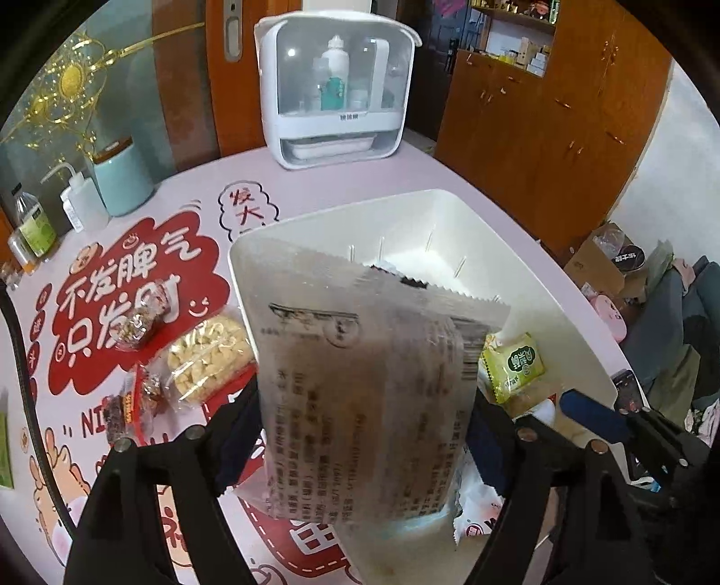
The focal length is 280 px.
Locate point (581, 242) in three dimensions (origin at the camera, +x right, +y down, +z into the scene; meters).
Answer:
(1.311, -0.368, 1.207)

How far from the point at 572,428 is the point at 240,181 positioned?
0.590 m

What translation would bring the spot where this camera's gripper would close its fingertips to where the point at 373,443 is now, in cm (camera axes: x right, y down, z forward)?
(0.6, 1.4, -4.2)

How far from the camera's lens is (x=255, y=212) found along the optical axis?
377mm

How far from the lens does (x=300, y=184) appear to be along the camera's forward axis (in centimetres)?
42.7

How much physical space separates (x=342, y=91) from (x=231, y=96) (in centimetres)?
24.3

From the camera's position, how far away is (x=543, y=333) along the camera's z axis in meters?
0.225

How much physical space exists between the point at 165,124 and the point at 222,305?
47.8cm

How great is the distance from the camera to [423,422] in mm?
91

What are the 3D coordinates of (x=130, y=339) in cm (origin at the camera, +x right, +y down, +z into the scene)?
(-24.1, 3.6, 21.8)

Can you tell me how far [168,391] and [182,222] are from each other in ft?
0.928

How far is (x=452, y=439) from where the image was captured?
92 millimetres

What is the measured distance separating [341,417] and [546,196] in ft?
5.968

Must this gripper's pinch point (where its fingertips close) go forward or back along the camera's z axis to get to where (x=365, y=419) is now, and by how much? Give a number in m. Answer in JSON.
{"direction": "back", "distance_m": 0.043}

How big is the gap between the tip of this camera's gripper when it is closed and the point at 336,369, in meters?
0.048

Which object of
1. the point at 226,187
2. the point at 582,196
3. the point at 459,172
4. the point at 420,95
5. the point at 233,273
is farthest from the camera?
the point at 420,95

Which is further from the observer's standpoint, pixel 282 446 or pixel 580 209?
pixel 580 209

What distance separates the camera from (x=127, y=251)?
0.317 m

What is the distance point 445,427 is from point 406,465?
0.021m

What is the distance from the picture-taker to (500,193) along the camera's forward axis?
5.268ft

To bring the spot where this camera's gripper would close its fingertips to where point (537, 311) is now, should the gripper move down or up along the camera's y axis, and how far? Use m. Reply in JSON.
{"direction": "up", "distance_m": 0.029}

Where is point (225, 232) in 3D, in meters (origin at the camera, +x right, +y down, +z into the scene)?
(-0.186, -0.101, 0.347)

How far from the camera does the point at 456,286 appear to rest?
12.49 inches

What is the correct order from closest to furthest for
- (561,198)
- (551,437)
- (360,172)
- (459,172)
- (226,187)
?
(551,437)
(226,187)
(360,172)
(561,198)
(459,172)

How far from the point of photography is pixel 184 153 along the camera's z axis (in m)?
0.464

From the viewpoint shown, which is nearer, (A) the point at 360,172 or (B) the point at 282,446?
(B) the point at 282,446

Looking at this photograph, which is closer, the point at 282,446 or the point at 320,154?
the point at 282,446
